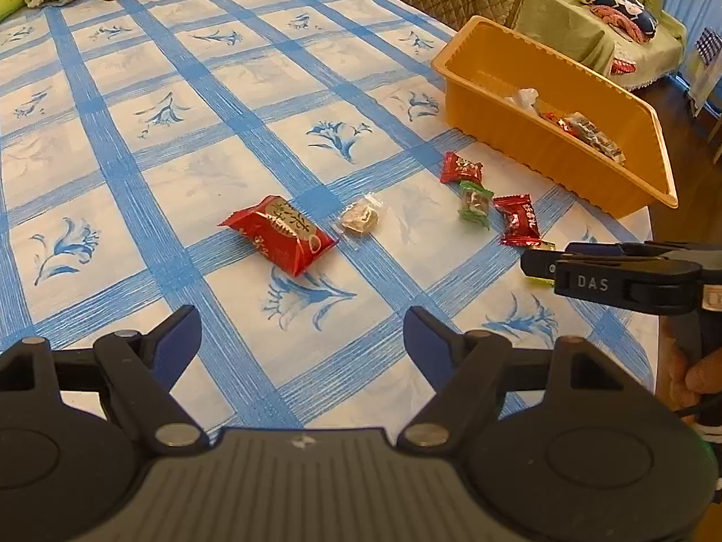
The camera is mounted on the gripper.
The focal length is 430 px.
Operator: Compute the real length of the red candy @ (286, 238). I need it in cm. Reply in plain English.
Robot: The estimated length of the red candy @ (286, 238) is 5.3 cm.
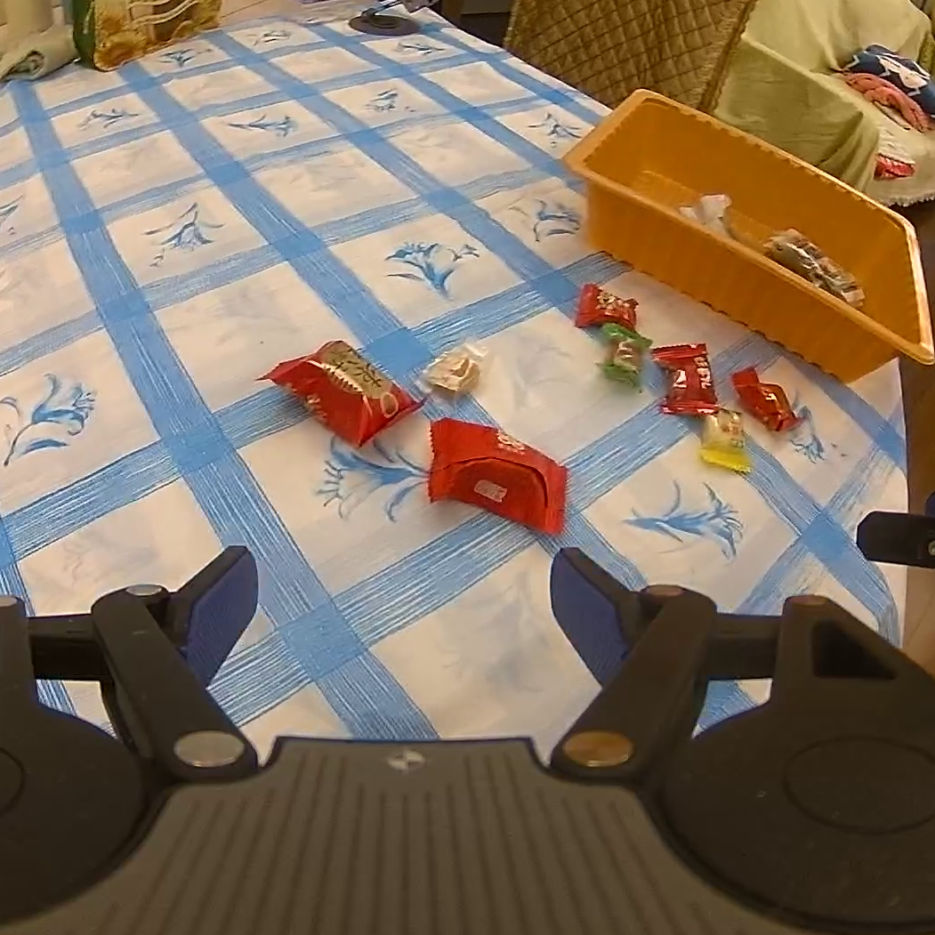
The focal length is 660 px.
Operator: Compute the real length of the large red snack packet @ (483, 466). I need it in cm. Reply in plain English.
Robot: The estimated length of the large red snack packet @ (483, 466) is 6.4 cm.
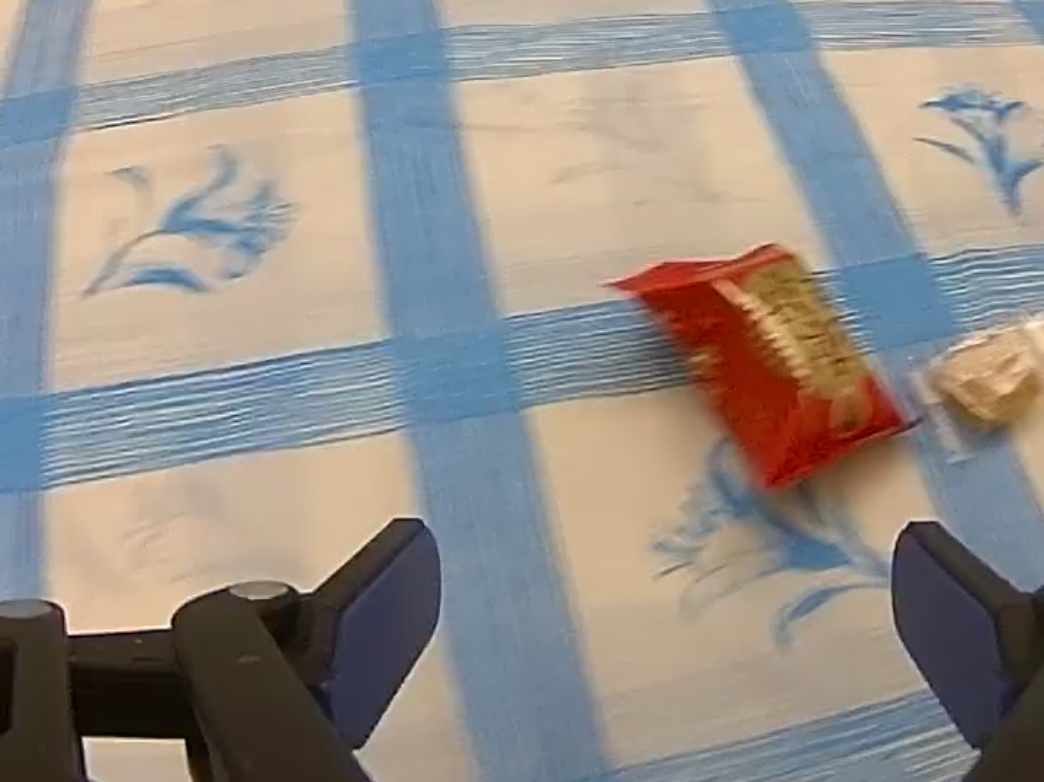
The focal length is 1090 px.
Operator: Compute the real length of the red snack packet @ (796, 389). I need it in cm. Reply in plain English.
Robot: The estimated length of the red snack packet @ (796, 389) is 5.5 cm.
